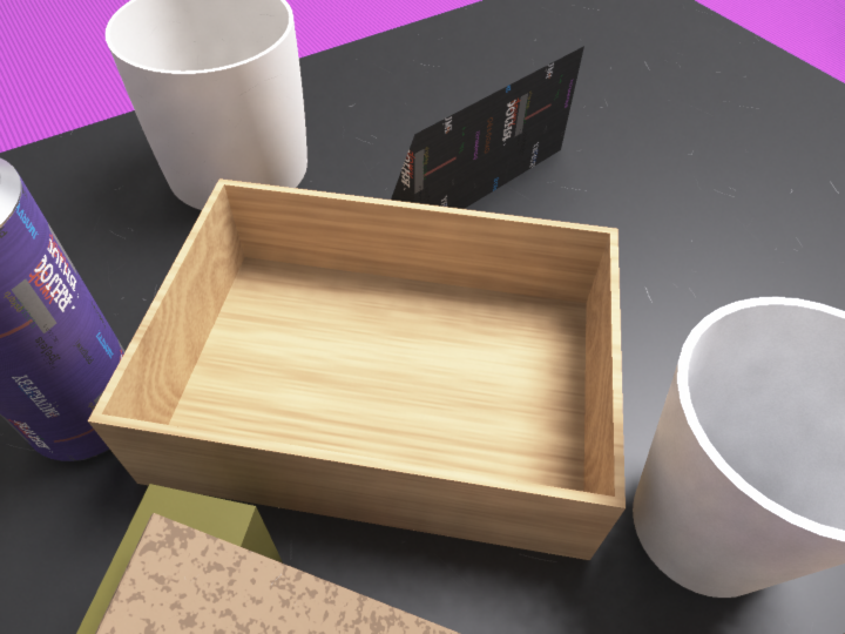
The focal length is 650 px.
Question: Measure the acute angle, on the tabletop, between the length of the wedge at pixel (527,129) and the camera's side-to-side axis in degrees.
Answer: 41°

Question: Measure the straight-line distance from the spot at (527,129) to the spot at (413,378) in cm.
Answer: 17.2cm

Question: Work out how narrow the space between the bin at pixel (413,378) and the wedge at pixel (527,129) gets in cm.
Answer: 3.0cm

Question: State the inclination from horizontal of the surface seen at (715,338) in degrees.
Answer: 82°

